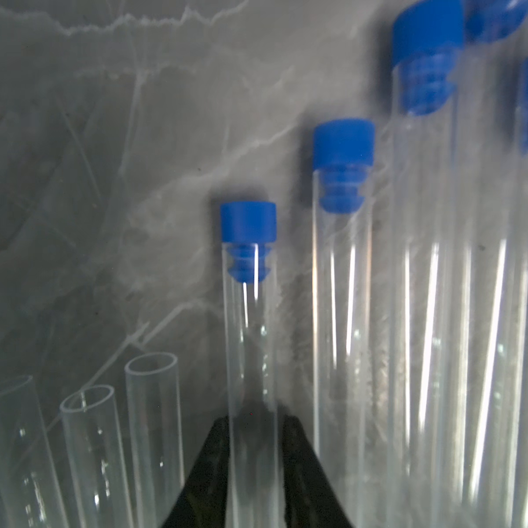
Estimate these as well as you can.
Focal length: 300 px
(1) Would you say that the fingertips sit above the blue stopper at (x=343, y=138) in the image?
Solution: No.
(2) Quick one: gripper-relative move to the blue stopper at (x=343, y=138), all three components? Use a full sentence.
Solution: Measured from the fingertips in the gripper frame, the blue stopper at (x=343, y=138) lies 19 mm right, 81 mm up and 16 mm forward.
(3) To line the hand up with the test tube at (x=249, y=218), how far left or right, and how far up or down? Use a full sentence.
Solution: Aiming the tool tip at the test tube at (x=249, y=218) without moving forward requires 4 mm left and 62 mm up.
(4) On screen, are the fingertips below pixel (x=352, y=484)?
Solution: No.
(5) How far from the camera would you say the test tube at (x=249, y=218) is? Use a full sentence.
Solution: The camera sees the test tube at (x=249, y=218) at a depth of 81 mm.
